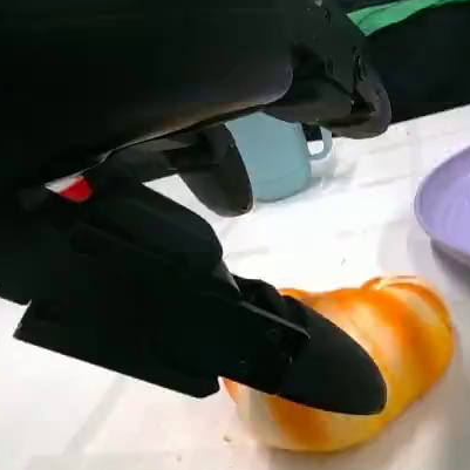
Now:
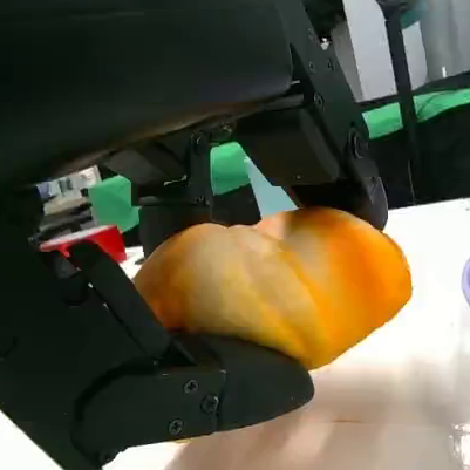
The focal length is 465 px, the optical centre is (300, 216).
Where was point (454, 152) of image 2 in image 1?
[388, 70]
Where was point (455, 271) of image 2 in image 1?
[404, 194]
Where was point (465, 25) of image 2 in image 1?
out of view
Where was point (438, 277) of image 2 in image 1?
[392, 200]
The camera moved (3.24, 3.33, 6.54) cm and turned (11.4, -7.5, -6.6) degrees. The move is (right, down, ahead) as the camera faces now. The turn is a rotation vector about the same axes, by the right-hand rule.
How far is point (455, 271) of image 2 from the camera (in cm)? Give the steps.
In image 1: (404, 194)
Lens distortion: small
With the camera's turn undone = (404, 194) rotated by (-11.4, 7.5, 6.6) degrees = (469, 304)
Disparity in y = 304 − 271 = 33 px
Pixels from centre = 304 − 216 = 88 px
Depth = (focal length × move down − pixels from centre × move ahead) ÷ disparity = (465 × 3.33 − 88 × 6.54) ÷ 33 = (1548.45 − 575.52) ÷ 33 = 972.93 ÷ 33 = 29.5 cm
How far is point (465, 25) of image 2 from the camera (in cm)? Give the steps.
In image 1: out of view, so can't triangulate
Estimated depth ≈ 191.5 cm
